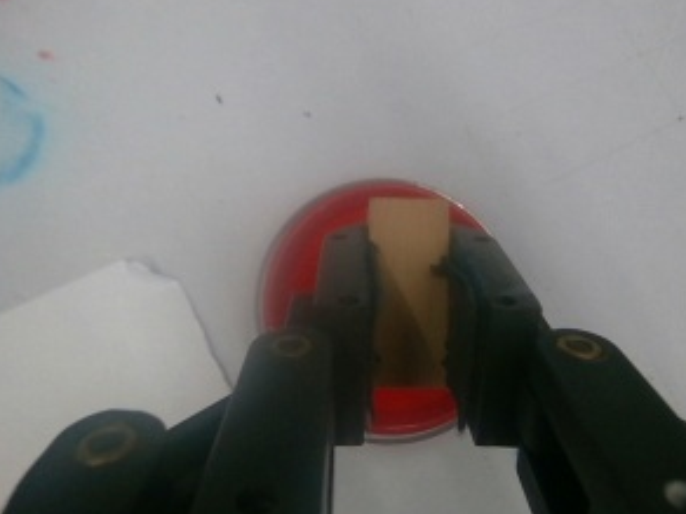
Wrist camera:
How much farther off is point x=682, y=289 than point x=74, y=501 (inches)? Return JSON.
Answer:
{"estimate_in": 4.8}
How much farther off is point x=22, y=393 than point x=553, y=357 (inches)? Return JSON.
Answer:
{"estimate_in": 3.3}
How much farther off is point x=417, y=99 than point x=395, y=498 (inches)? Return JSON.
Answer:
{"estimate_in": 1.2}
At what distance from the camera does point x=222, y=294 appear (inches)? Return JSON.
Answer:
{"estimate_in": 6.5}
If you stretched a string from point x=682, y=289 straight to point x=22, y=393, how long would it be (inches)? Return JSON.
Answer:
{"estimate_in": 8.6}
